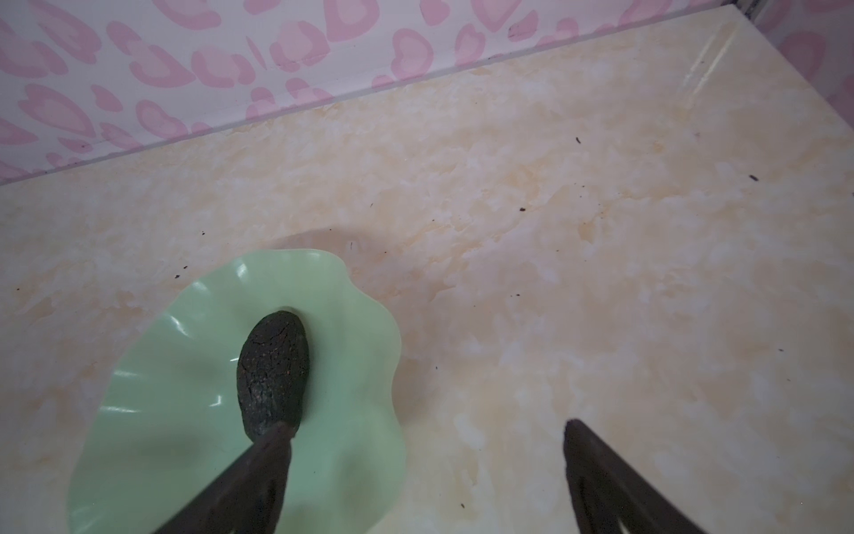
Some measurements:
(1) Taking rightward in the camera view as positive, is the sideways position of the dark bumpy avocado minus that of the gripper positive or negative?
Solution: negative
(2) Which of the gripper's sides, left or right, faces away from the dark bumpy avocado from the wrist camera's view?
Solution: right
